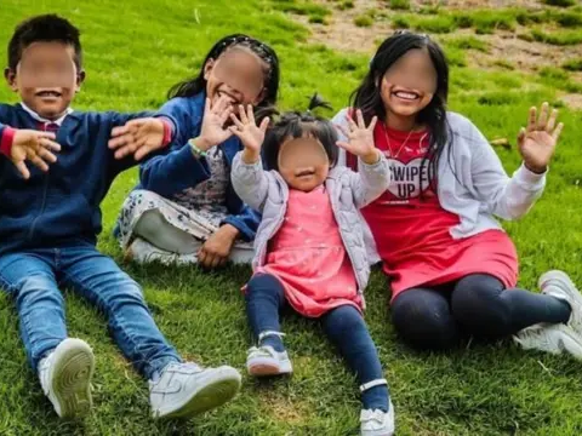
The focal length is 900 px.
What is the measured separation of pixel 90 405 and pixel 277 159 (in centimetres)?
171

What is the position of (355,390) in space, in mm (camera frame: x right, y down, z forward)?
(256, 682, 3542)

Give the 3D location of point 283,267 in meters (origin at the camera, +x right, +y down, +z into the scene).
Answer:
(-0.04, 0.22, 3.97)

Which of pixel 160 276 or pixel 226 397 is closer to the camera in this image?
pixel 226 397

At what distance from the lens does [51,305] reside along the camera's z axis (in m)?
3.41

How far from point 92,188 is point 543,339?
2.08m

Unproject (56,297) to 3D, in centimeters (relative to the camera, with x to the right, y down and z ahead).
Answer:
(-92, 31, 349)

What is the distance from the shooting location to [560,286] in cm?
419

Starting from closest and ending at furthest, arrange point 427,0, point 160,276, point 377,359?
1. point 377,359
2. point 160,276
3. point 427,0

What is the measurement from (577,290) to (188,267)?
1903 millimetres

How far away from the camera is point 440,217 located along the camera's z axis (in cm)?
434

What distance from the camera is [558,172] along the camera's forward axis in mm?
7180

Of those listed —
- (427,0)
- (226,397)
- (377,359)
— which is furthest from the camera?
(427,0)

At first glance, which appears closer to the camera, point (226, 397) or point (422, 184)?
point (226, 397)

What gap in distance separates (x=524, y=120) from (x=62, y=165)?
5468mm

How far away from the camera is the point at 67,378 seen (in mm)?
2899

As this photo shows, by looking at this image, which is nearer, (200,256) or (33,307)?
(33,307)

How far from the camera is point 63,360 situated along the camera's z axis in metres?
2.85

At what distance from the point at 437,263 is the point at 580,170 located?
3.47 metres

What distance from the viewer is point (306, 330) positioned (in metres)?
3.92

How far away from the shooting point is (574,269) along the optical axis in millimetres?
4982

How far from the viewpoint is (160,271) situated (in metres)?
4.35

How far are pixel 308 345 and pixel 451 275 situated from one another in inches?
29.0
